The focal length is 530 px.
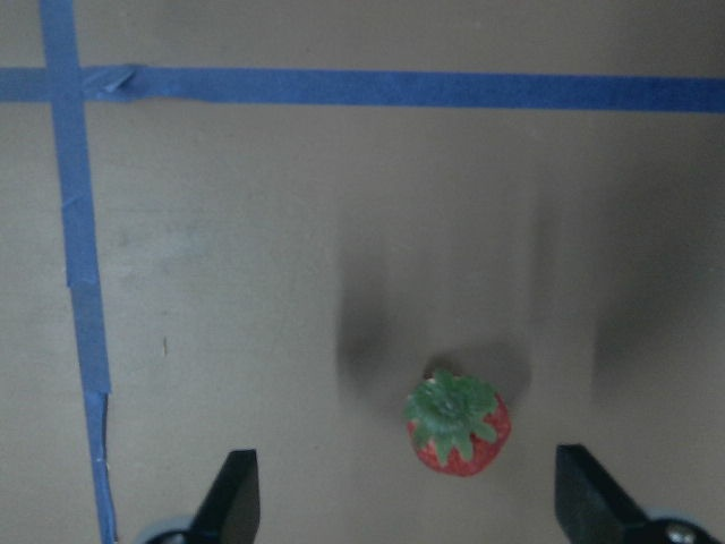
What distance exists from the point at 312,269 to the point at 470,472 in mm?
81

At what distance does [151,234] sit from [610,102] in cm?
15.0

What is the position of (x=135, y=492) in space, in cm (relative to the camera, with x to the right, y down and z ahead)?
(-8.5, 8.1, 19.4)

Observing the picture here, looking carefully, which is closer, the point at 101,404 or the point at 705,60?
the point at 705,60

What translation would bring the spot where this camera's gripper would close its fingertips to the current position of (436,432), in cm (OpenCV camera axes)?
(1.0, -1.0, -0.2)

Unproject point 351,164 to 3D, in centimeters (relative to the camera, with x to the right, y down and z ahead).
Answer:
(-0.4, -3.4, 16.5)

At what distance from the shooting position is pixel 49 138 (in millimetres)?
163

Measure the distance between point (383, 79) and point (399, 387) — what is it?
0.333 ft

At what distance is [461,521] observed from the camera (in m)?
0.20

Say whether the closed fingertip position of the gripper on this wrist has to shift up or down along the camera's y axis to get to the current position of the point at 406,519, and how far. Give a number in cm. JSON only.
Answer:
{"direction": "down", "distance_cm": 3.4}

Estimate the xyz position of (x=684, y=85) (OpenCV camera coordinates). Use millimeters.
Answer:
(97, -57, 158)

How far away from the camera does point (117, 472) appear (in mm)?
192

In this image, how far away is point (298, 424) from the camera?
0.614ft

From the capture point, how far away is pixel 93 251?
17.2cm

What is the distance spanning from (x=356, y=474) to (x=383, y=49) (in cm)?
14.5

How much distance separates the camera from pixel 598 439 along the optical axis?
188 mm

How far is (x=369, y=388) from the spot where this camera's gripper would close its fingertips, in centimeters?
3.1

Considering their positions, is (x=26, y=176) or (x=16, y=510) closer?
(x=26, y=176)

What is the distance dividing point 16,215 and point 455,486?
0.18 metres

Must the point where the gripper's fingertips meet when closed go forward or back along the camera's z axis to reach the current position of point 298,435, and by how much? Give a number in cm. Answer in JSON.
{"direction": "forward", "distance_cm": 2.8}

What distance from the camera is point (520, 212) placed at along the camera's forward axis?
0.17m

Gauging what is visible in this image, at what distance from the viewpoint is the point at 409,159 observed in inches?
6.46

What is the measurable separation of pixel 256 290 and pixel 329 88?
2.70 inches

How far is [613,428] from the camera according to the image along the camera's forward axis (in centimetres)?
18.7
